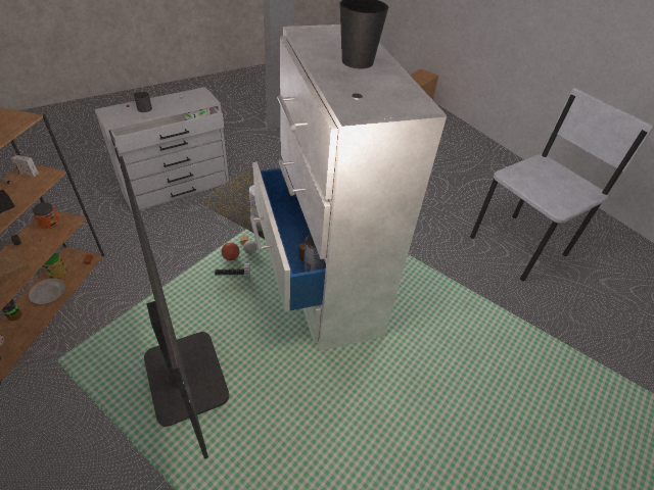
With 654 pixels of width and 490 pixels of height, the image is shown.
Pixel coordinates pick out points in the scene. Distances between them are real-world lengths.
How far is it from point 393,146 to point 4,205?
5.575 feet

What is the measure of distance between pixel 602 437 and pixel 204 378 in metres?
0.974

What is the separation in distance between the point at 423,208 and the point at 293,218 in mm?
1697

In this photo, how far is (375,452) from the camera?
1.003 meters

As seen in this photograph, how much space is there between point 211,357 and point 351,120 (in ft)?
2.377

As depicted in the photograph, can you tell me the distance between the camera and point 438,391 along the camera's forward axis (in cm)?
112.0

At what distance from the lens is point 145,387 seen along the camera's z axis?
42.38 inches

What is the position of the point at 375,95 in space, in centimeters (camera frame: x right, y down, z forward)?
(8.7, -26.8, 79.1)

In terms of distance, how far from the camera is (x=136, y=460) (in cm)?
165.0

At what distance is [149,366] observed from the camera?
1.104 metres

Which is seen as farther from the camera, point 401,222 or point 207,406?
point 207,406

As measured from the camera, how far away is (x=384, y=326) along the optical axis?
1.184 m

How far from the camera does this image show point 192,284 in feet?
4.301

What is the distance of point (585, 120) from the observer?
2226 mm

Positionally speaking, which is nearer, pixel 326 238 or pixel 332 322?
pixel 326 238

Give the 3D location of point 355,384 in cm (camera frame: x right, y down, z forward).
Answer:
(7.1, 35.3, 111.8)

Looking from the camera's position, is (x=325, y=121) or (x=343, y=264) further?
(x=343, y=264)
